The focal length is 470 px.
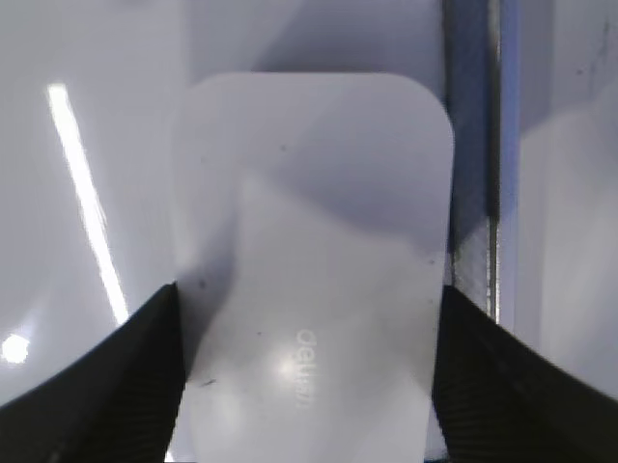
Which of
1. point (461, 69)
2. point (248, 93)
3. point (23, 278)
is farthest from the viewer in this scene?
point (23, 278)

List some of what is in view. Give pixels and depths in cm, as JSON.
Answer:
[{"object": "eraser", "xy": [315, 251], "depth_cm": 10.4}]

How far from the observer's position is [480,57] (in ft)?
0.43

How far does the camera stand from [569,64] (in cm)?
13.2

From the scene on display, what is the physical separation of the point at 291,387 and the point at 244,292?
2.6cm

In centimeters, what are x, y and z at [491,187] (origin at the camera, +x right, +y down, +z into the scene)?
(5.4, -0.8, 14.2)

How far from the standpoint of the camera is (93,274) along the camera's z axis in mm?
176

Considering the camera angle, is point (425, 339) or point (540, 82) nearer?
point (425, 339)

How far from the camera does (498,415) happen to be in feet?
0.26

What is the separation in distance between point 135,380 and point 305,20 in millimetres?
100

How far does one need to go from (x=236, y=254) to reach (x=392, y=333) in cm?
4.0

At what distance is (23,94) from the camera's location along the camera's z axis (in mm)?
153

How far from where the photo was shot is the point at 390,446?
11.8 centimetres

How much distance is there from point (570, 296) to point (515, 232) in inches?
1.21

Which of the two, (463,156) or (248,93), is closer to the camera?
(248,93)

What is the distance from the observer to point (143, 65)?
5.70 inches

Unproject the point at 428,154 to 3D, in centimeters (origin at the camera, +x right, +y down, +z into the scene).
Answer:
(2.4, -1.2, 9.9)

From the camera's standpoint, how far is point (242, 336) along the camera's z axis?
0.11 m
